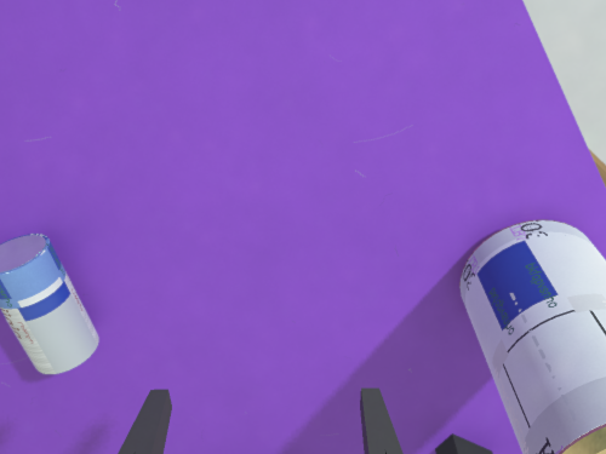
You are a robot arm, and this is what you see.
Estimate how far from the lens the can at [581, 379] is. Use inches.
Approximately 7.8 inches
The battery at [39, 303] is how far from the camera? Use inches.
Approximately 10.3 inches
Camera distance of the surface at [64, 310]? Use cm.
Approximately 27.3 centimetres
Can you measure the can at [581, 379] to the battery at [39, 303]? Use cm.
Approximately 22.3 centimetres
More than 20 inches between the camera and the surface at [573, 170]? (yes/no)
No
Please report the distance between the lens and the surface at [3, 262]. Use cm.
Approximately 26.0 centimetres
